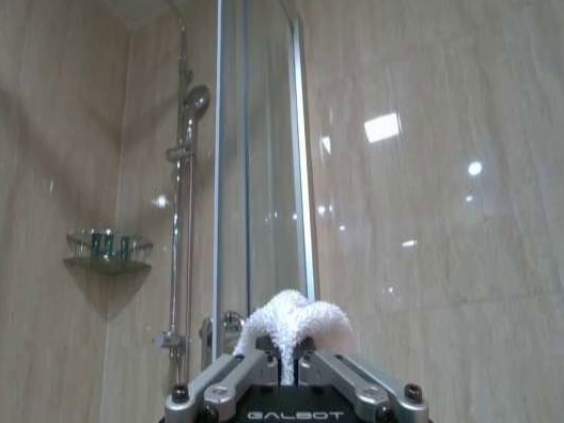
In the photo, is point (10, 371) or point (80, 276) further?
point (80, 276)

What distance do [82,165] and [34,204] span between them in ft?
0.772

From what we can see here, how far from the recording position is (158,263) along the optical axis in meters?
1.294

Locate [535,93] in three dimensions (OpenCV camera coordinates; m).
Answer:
(0.668, -0.233, 0.956)

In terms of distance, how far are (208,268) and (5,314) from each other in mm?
621

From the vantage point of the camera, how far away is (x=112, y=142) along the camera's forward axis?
147.5cm

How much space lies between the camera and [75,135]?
1315mm

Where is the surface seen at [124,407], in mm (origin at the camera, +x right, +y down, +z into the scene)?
(-567, 526, 1193)

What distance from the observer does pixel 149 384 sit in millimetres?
1181

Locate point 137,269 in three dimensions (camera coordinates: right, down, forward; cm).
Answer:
(-56.9, 16.9, 132.4)

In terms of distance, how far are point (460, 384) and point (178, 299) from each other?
2.905 ft

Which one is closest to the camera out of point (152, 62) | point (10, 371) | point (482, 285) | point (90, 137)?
point (482, 285)

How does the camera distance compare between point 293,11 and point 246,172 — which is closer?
point 246,172

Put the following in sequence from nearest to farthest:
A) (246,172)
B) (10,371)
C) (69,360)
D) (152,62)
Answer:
(246,172), (10,371), (69,360), (152,62)

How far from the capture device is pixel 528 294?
852mm

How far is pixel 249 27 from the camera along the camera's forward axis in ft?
3.101

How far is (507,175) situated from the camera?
3.057 feet

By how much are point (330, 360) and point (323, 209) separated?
3.088 feet

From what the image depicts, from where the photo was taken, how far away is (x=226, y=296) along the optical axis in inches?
26.28

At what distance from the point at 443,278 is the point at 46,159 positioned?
1320 mm

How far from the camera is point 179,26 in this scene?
4.932 ft

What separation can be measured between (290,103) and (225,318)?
0.701 m

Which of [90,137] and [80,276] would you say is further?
[90,137]
